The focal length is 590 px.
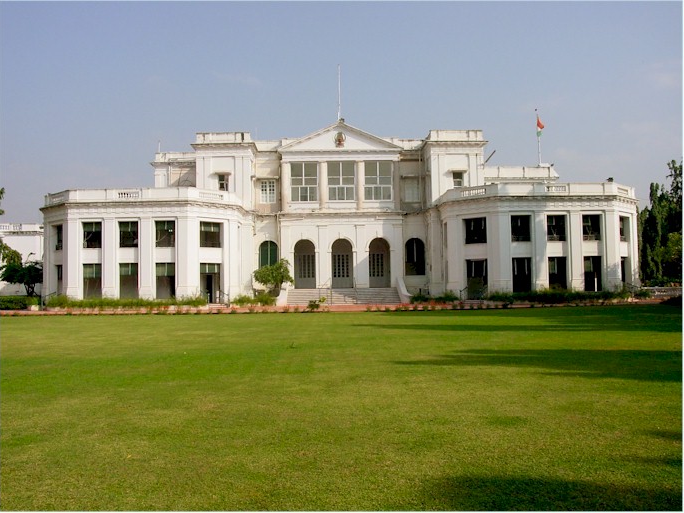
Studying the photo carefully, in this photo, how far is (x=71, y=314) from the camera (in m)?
31.1

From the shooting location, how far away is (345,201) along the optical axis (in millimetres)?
43750

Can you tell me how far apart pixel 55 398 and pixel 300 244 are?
36117 millimetres

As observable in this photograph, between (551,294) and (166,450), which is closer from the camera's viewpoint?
(166,450)

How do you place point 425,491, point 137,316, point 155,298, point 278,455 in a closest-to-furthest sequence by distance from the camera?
point 425,491 < point 278,455 < point 137,316 < point 155,298

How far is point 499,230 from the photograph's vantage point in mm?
37196

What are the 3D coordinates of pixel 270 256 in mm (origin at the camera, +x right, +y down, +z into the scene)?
(-5341, -3, 43902)

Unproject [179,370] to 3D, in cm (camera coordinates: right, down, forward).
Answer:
(-309, 217, 1118)

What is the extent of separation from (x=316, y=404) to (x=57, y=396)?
406 centimetres

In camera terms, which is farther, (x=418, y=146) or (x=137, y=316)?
(x=418, y=146)

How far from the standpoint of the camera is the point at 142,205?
37.4 meters

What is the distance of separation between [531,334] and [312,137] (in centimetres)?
2983

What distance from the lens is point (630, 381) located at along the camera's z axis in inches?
365

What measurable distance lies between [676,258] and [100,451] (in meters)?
44.7

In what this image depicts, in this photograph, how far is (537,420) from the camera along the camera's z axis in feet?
23.4

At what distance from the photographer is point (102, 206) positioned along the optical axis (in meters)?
37.7

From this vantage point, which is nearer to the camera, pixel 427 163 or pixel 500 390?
pixel 500 390

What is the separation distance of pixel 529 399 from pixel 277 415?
3.51 metres

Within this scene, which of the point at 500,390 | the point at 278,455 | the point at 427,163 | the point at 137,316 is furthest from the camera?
the point at 427,163

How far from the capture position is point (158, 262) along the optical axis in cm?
3761

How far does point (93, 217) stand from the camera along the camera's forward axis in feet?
124

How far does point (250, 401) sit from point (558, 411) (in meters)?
4.20

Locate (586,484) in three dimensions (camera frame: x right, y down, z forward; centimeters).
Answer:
(214, 199, 514)
